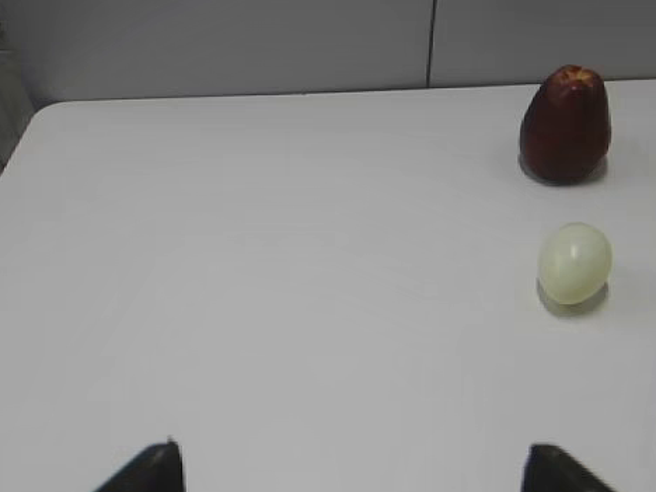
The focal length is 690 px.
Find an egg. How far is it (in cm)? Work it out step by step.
Location: (576, 255)
Endpoints: (575, 223), (575, 303)
Apparent size = 303 - 223 = 80 px
True size ≈ 5.1 cm
Depth = focal length * true size / apparent size = 690 * 5.1 / 80 = 44.0 cm
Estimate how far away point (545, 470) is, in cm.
10.7
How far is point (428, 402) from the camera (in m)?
0.410
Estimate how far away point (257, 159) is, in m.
0.595
